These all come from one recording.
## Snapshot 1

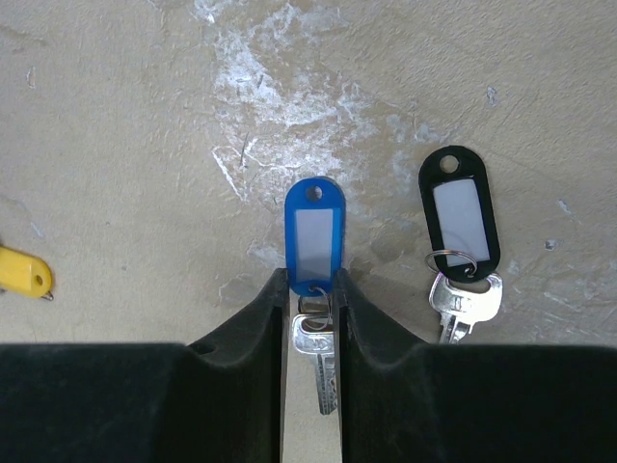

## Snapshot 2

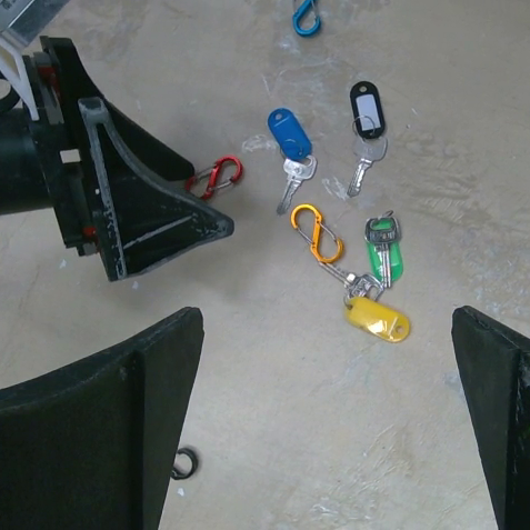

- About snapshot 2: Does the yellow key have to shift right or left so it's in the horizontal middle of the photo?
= left
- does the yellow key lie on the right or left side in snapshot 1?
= left
